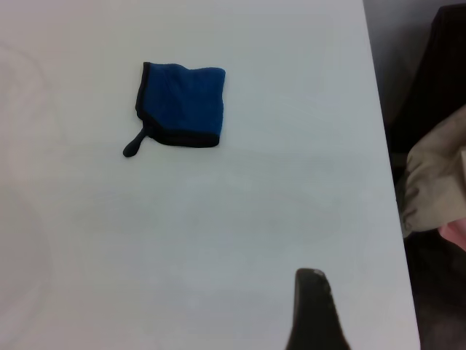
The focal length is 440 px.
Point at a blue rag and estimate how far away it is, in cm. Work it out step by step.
Pixel: (178, 102)
Opposite edges: (136, 109), (222, 115)
Size in pixels = sqrt((222 - 136)^2 + (115 - 109)^2) = 86 px
Real size: about 10.9 cm
Depth = focal length * real size / size in pixels = 440 * 10.9 / 86 = 55.8 cm
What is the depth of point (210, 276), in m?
0.467
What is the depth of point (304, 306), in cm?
10.2
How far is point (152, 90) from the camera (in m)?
0.565
